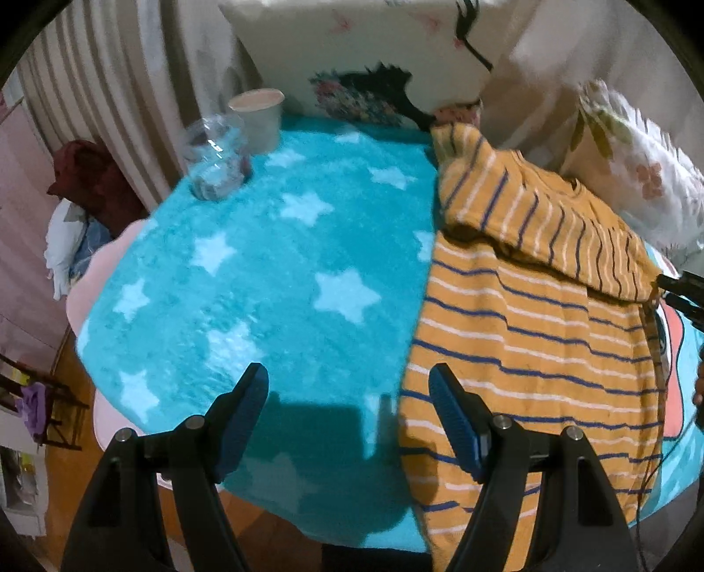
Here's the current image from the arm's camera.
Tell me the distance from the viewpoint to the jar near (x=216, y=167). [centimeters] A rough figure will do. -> Close to 26 cm.
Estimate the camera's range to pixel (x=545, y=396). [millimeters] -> I'd estimate 176 mm.
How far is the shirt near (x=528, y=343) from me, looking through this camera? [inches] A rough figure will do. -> Roughly 8 in.
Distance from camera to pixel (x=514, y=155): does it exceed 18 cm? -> Yep
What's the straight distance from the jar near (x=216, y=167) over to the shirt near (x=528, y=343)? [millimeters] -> ~374 mm
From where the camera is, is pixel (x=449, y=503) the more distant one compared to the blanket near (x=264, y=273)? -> Nope
